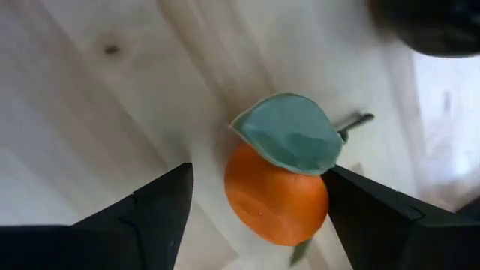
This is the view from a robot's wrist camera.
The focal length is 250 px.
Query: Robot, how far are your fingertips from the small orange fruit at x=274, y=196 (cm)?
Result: 2.4 cm.
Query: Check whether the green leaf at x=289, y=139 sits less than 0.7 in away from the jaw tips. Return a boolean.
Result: False
